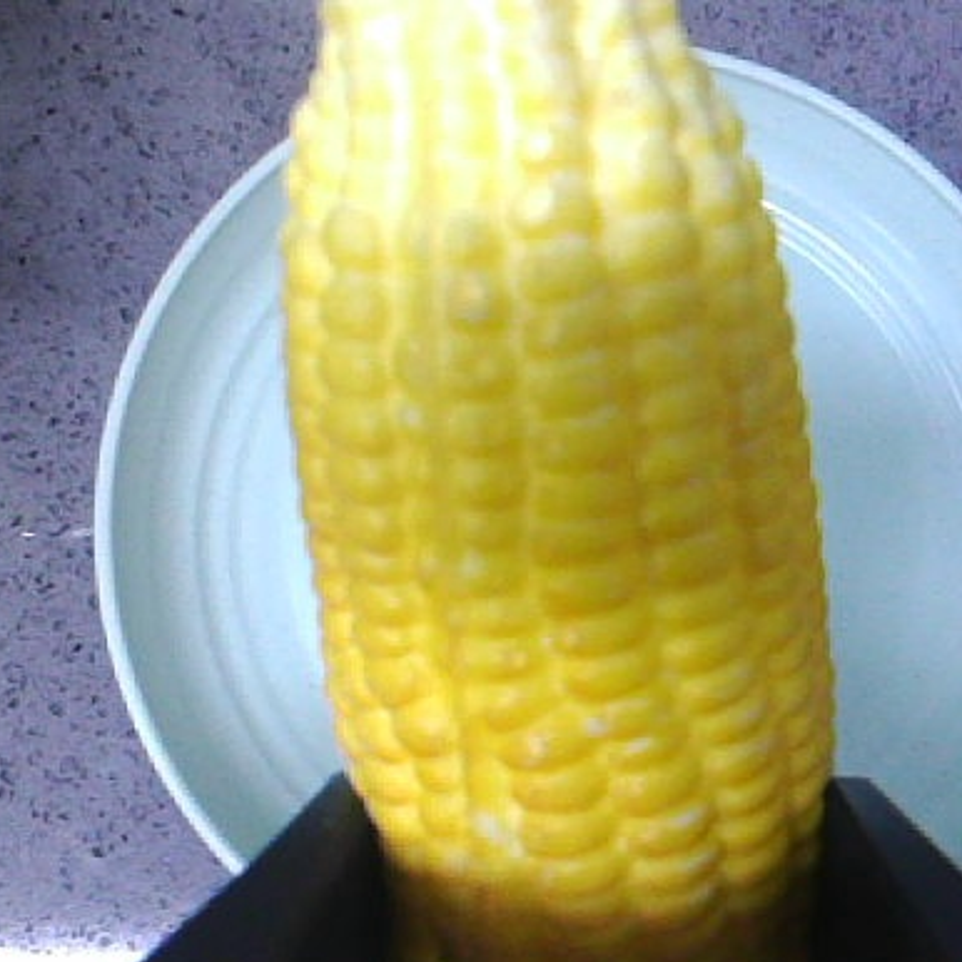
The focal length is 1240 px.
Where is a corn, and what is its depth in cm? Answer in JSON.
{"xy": [561, 504], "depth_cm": 9.1}
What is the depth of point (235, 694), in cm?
24.7
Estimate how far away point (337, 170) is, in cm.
8.9
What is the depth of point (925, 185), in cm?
26.1
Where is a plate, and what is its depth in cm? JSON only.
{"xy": [953, 449], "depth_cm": 26.4}
